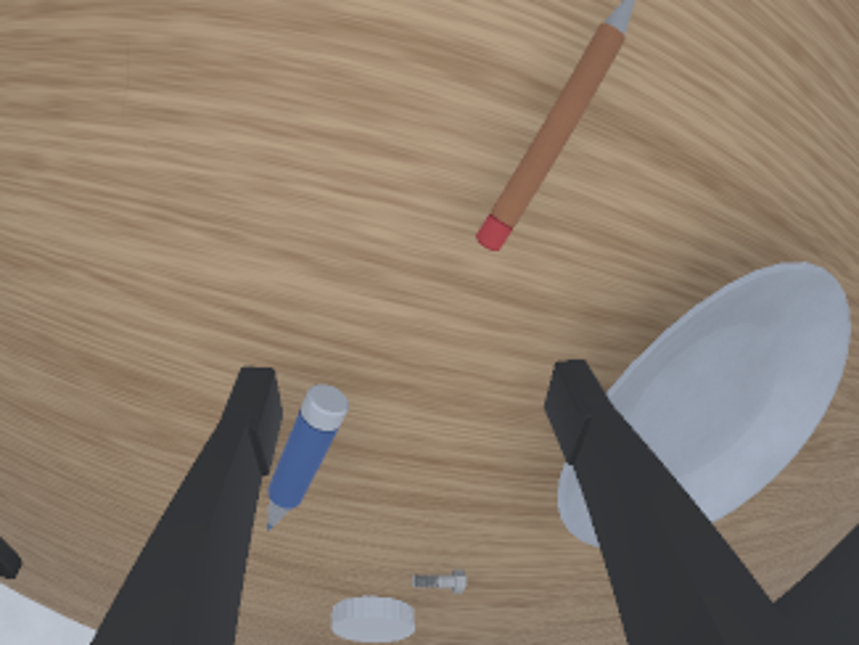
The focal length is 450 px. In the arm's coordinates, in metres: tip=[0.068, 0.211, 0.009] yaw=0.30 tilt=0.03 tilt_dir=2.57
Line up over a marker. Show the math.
Marker: pixel (305, 448)
Going straight down, the gripper lands at: (412, 340)
Gap right in the image ≈ -0.038 m
Gap up in the image ≈ -0.036 m
Image right, in the arm's axes = (cos(yaw), sin(yaw)) = (cos(0.30), sin(0.30)) = (0.955, 0.296)
Image up, in the arm's axes = (-sin(yaw), cos(yaw)) = (-0.296, 0.955)
Move = gap right × image right + gap up × image up = -0.038 × (0.955, 0.296) + (-0.036) × (-0.296, 0.955) = (-0.026, -0.046) m
New position = tip + move = (0.068, 0.211) + (-0.026, -0.046) = (0.042, 0.165) m
Length of the move = √((-0.026)² + (-0.046)²) = 0.053 m
Lined up before the move (within 0.02 m)? 0.053 ≥ 0.02, so no
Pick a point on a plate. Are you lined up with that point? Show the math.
Plate: pixel (733, 387)
Going straight down, the gripper lands at: (412, 340)
Gap right in the image ≈ 0.152 m
Gap up in the image ≈ -0.029 m
Image right, in the arm's axes = (cos(yaw), sin(yaw)) = (cos(0.30), sin(0.30)) = (0.955, 0.296)
Image up, in the arm's axes = (-sin(yaw), cos(yaw)) = (-0.296, 0.955)
Move = gap right × image right + gap up × image up = 0.152 × (0.955, 0.296) + (-0.029) × (-0.296, 0.955) = (0.154, 0.017) m
New position = tip + move = (0.068, 0.211) + (0.154, 0.017) = (0.222, 0.228) m
Length of the move = √(0.154² + 0.017²) = 0.155 m
Lined up (within 0.02 m)? 0.155 ≥ 0.02, so no
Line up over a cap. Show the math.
Cap: pixel (373, 619)
Going straight down, the gripper lands at: (412, 340)
Gap right in the image ≈ -0.017 m
Gap up in the image ≈ -0.203 m
Image right, in the arm's axes = (cos(yaw), sin(yaw)) = (cos(0.30), sin(0.30)) = (0.955, 0.296)
Image up, in the arm's axes = (-sin(yaw), cos(yaw)) = (-0.296, 0.955)
Move = gap right × image right + gap up × image up = -0.017 × (0.955, 0.296) + (-0.203) × (-0.296, 0.955) = (0.044, -0.199) m
New position = tip + move = (0.068, 0.211) + (0.044, -0.199) = (0.112, 0.012) m
Length of the move = √(0.044² + (-0.199)²) = 0.204 m
Lined up before the move (within 0.02 m)? 0.204 ≥ 0.02, so no
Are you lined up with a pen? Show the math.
Pen: pixel (556, 128)
Going straight down, the gripper lands at: (412, 340)
Gap right in the image ≈ 0.039 m
Gap up in the image ≈ 0.074 m
Image right, in the arm's axes = (cos(yaw), sin(yaw)) = (cos(0.30), sin(0.30)) = (0.955, 0.296)
Image up, in the arm's axes = (-sin(yaw), cos(yaw)) = (-0.296, 0.955)
Move = gap right × image right + gap up × image up = 0.039 × (0.955, 0.296) + 0.074 × (-0.296, 0.955) = (0.015, 0.082) m
New position = tip + move = (0.068, 0.211) + (0.015, 0.082) = (0.083, 0.293) m
Length of the move = √(0.015² + 0.082²) = 0.083 m
Lined up (within 0.02 m)? 0.083 ≥ 0.02, so no
